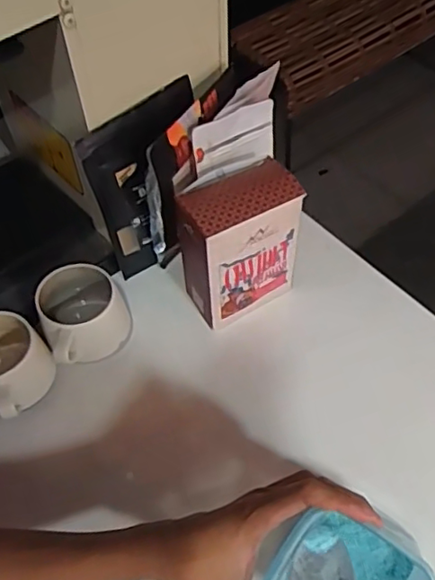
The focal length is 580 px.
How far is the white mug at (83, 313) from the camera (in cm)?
61.0
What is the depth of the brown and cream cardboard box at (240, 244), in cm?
61.4
